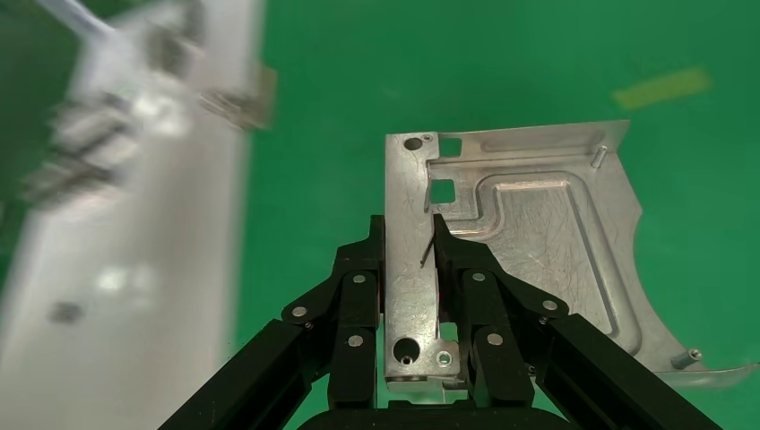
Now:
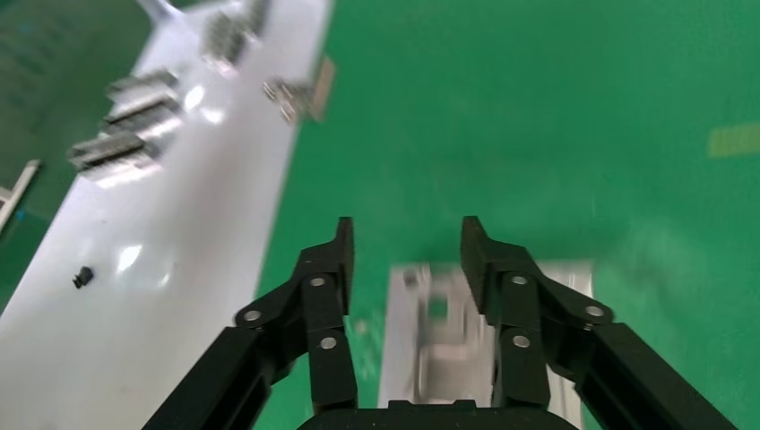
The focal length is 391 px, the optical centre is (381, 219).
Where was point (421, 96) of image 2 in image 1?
[361, 95]
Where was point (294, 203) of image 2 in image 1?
[258, 214]
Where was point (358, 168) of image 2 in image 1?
[313, 173]
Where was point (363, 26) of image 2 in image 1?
[297, 30]
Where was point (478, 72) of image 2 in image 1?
[410, 66]
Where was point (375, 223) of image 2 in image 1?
[335, 223]
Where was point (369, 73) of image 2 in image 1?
[309, 78]
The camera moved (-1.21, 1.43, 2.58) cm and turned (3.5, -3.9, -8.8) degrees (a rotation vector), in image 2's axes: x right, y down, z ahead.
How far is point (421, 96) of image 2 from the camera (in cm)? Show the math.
In image 1: (361, 95)
Lens distortion: small
Without the rotation = (361, 95) rotated by (-3.5, 3.9, 8.8) degrees = (405, 121)
Parallax in y = 121 − 96 = 25 px
Pixels from centre = 121 − 219 = -98 px
Depth = (focal length × move down − pixels from centre × move ahead) ÷ parallax = (391 × 1.43 − (-98) × 2.58) ÷ 25 = (559.13 − (-252.84)) ÷ 25 = 811.97 ÷ 25 = 32.5 cm
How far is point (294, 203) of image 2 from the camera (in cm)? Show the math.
In image 1: (258, 214)
Lens distortion: small
Without the rotation = (258, 214) rotated by (-3.5, 3.9, 8.8) degrees = (287, 221)
Parallax in y = 221 − 203 = 18 px
Pixels from centre = 221 − 219 = 2 px
Depth = (focal length × move down − pixels from centre × move ahead) ÷ parallax = (391 × 1.43 − 2 × 2.58) ÷ 18 = (559.13 − 5.16) ÷ 18 = 553.97 ÷ 18 = 30.8 cm
